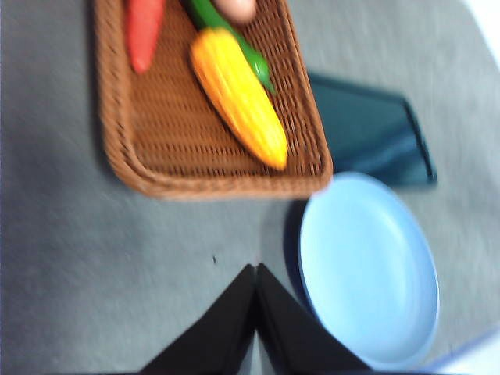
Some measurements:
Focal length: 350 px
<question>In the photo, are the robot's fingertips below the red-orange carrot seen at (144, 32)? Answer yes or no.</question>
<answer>Yes.</answer>
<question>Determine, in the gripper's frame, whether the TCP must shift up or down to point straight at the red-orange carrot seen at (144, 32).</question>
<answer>To aim directly at the red-orange carrot seen at (144, 32), the end effector must shift, in its own frame, up.</answer>
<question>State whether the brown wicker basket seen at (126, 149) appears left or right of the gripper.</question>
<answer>For the brown wicker basket seen at (126, 149), it's left.</answer>
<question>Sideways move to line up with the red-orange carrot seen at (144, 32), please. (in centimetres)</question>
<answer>Roughly 9.7 centimetres to the left for the red-orange carrot seen at (144, 32).</answer>
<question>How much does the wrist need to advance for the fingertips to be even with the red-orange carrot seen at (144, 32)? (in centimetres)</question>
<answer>Something like 23.1 centimetres.</answer>
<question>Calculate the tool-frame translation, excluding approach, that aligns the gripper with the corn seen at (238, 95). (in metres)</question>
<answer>In the tool frame, pointing the fingers straight at the corn seen at (238, 95) calls for a shift of 0.016 metres to the left and 0.037 metres up.</answer>
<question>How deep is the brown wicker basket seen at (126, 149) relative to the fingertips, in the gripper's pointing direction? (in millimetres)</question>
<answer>117 millimetres from the fingertips.</answer>
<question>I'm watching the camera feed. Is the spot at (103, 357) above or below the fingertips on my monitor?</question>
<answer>In the picture, the spot at (103, 357) is below the fingertips.</answer>
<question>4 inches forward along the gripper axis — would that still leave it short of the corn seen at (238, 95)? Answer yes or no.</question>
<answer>yes</answer>
